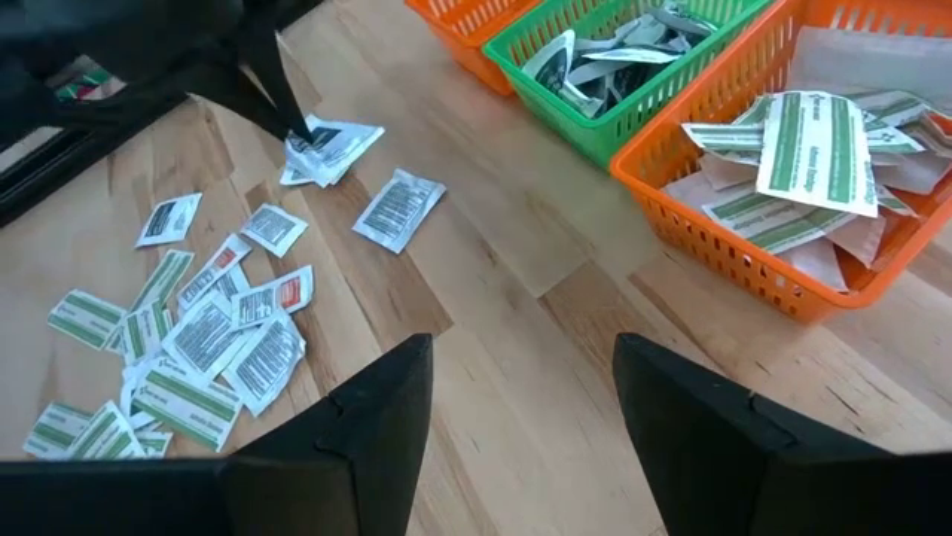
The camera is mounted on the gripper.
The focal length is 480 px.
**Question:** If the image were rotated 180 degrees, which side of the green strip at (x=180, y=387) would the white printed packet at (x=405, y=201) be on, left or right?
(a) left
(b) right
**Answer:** a

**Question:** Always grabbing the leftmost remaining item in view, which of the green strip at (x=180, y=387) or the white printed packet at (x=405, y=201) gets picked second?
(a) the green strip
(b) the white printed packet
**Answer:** b

